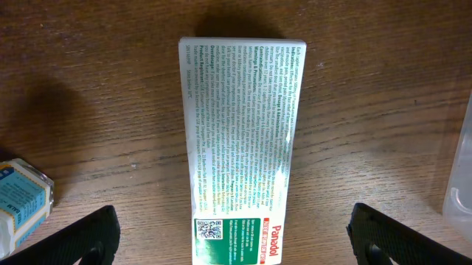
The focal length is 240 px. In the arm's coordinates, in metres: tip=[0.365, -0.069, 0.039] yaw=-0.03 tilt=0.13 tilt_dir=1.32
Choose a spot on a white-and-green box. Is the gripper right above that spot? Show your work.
White-and-green box: pixel (243, 147)
Where the gripper would land: (233, 189)
Error right in the picture ≈ 0.004 m
Error up in the picture ≈ 0.022 m
Picture right, in the arm's axes = (cos(yaw), sin(yaw)) = (cos(-0.03), sin(-0.03)) = (1.000, -0.030)
Picture up, in the arm's axes = (-sin(yaw), cos(yaw)) = (0.030, 1.000)
Move = error right × picture right + error up × picture up = 0.004 × (1.000, -0.030) + 0.022 × (0.030, 1.000) = (0.005, 0.022) m
Target = tip + move = (0.365, -0.069) + (0.005, 0.022) = (0.370, -0.047) m
Distance to move = √(0.005² + 0.022²) = 0.023 m
Lined up (within 0.02 m)? 0.023 ≥ 0.02, so no
